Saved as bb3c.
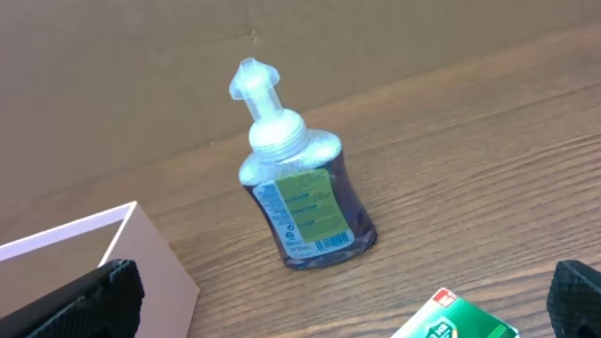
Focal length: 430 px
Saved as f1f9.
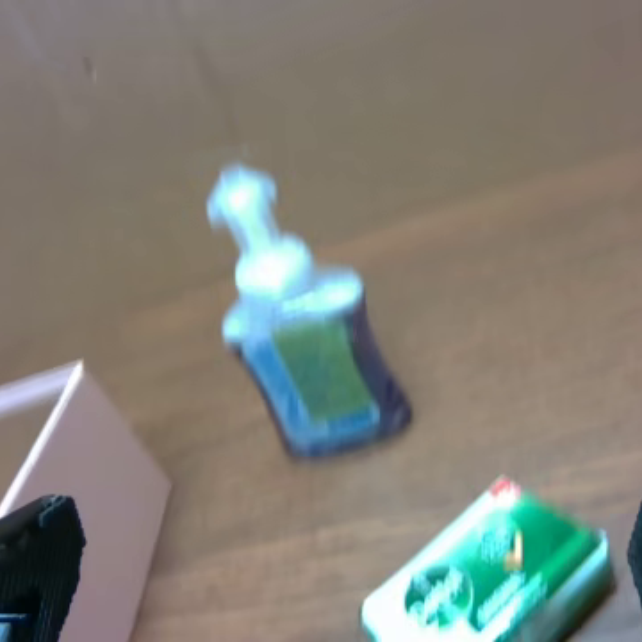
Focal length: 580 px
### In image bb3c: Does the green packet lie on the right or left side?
right

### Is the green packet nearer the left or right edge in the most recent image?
right

